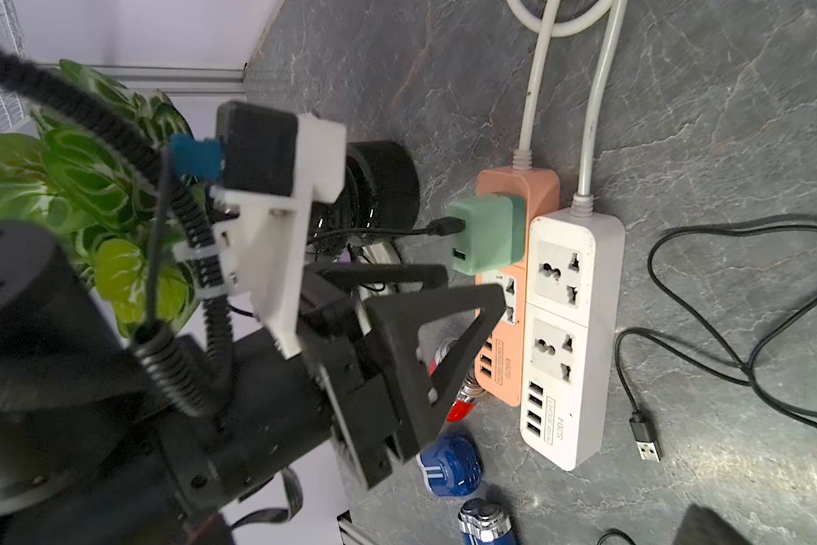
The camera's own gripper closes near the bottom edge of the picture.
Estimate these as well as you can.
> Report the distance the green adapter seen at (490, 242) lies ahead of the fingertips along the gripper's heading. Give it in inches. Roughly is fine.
About 8 in.
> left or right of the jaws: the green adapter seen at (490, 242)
Right, no doubt.
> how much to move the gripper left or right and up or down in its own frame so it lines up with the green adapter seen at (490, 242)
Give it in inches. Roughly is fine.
Move the gripper 1 in to the right and 1 in down.
